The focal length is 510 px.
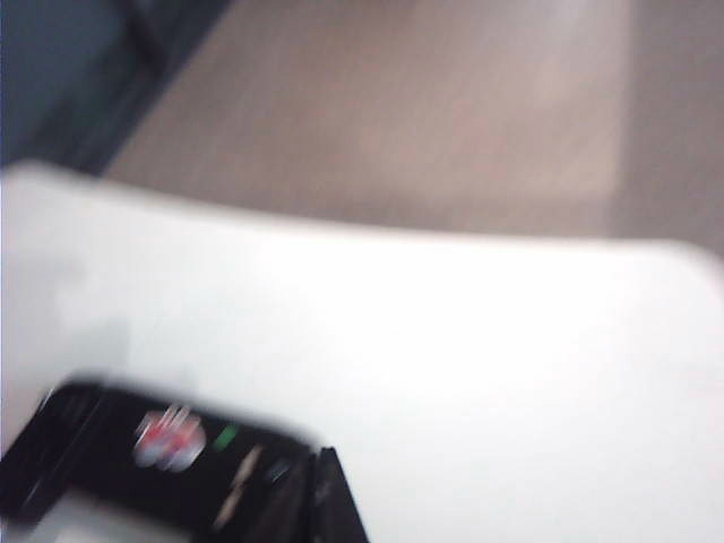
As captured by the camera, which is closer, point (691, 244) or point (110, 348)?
point (110, 348)

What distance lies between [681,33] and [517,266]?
66.29 inches

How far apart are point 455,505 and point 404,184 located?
1221 millimetres

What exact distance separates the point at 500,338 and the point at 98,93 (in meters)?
1.73

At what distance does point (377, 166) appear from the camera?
60.57 inches

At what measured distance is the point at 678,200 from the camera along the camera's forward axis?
4.262 feet

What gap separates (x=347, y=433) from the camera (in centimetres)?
36.2

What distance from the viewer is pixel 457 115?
1603 millimetres

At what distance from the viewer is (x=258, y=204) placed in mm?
1534

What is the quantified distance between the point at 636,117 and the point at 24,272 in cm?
153.4

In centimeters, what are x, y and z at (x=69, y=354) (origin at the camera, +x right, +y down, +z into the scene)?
(-25.1, 7.1, 43.5)

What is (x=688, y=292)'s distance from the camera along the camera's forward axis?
0.38 metres

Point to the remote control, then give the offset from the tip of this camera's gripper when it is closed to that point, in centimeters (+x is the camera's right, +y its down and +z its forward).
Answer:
(147, 464), offset (-13.6, 9.1, 24.4)

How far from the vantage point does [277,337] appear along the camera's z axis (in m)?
0.41

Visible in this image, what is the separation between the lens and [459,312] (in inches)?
15.72

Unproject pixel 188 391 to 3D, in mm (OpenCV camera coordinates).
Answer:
(-139, 94, 398)

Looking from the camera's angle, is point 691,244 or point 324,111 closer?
point 691,244

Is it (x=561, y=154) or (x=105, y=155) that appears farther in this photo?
(x=105, y=155)
